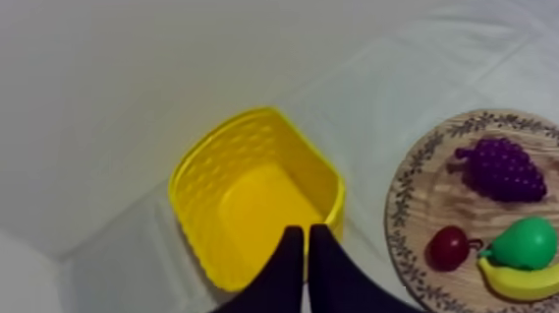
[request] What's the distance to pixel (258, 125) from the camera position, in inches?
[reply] The depth is 21.7 inches.
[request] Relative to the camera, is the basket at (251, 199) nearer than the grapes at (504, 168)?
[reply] No.
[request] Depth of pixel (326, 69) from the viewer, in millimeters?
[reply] 679 millimeters.
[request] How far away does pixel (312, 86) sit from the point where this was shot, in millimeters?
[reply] Approximately 675 millimeters.
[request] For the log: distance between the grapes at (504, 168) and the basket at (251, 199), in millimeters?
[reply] My estimate is 369 millimeters.
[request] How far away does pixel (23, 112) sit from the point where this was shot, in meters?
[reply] It's roughly 0.469 meters from the lens.
